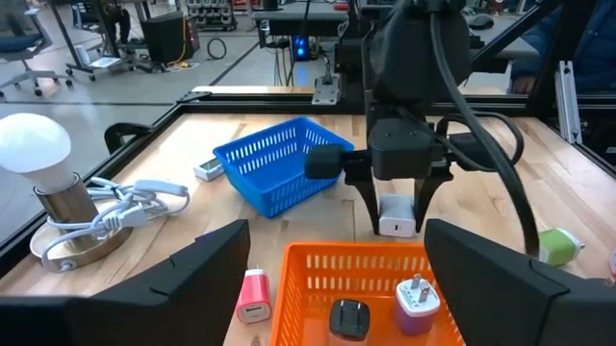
gripper advance needed to reach the white adapter at pixel (397, 221):
19.8 centimeters
sideways move to the white adapter at pixel (397, 221):
Right by 8.0 centimeters
Image-frame vertical shift to point the gripper at the orange slotted plastic basket at pixel (332, 270):
Down
